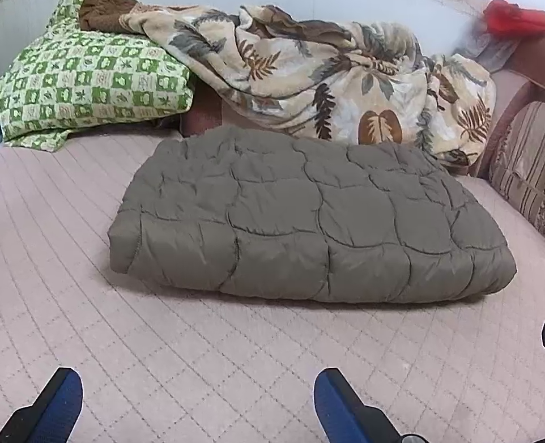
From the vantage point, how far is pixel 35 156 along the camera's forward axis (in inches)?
26.08

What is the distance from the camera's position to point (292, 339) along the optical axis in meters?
0.348

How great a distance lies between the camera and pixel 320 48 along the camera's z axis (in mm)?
818

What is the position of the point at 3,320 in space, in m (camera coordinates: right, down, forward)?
(-0.299, 0.104, 0.294)

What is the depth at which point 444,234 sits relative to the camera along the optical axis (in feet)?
1.373

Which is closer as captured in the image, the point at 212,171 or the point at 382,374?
the point at 382,374

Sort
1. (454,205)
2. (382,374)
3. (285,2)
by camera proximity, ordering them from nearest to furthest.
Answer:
(382,374) < (454,205) < (285,2)

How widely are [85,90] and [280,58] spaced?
46.3cm

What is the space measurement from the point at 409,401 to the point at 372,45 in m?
0.903

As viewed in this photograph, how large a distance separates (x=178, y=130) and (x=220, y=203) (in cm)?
55.2

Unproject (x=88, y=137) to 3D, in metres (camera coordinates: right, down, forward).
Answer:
(-0.431, -0.220, 0.748)

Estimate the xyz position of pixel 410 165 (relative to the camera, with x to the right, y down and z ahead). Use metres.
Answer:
(0.236, -0.099, 0.556)

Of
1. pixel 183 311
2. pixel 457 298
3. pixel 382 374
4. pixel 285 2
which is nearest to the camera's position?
pixel 382 374

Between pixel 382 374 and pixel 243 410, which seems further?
pixel 382 374

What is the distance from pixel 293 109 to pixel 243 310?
54.7cm

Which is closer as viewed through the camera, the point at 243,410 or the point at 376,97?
the point at 243,410

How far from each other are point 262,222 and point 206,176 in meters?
0.116

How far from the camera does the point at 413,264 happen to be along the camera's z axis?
0.370 metres

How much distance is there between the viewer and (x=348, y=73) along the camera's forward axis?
31.86 inches

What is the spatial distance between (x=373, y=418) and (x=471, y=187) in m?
0.934

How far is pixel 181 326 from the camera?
341 millimetres

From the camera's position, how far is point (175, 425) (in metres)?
0.249

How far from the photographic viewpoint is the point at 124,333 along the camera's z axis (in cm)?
31.8
